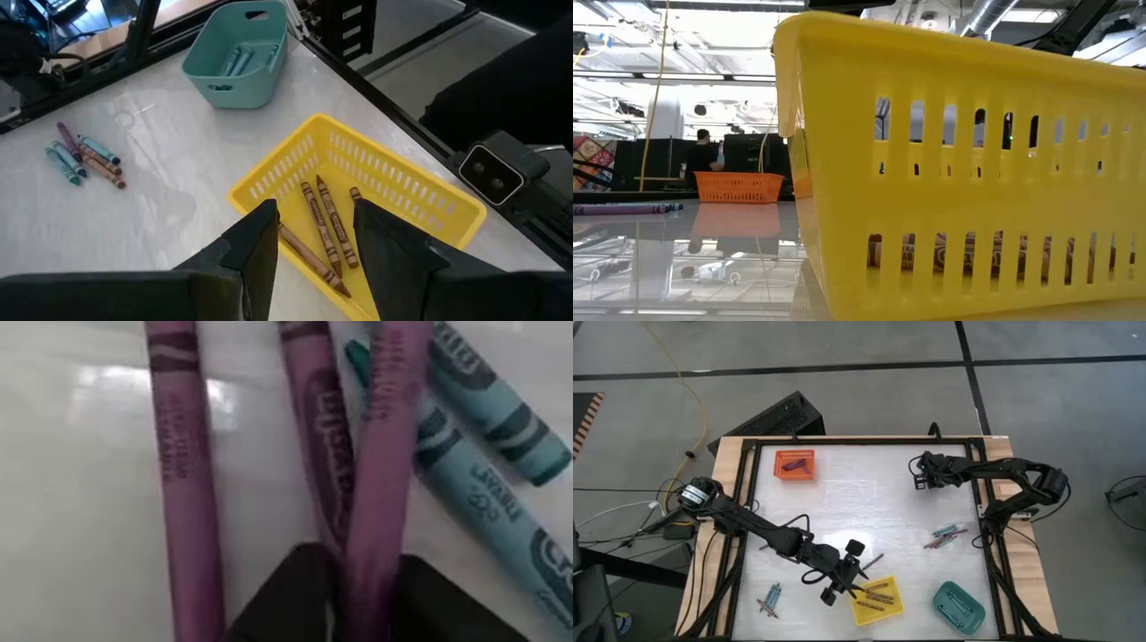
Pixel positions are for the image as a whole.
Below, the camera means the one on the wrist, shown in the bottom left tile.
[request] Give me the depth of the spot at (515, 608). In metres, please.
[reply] 0.114 m
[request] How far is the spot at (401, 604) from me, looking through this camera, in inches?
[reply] 3.5 in
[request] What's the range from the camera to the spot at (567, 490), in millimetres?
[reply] 116 mm
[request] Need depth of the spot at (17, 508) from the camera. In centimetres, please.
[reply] 11.5 cm
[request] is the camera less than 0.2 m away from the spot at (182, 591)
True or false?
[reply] true
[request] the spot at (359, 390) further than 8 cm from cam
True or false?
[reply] true
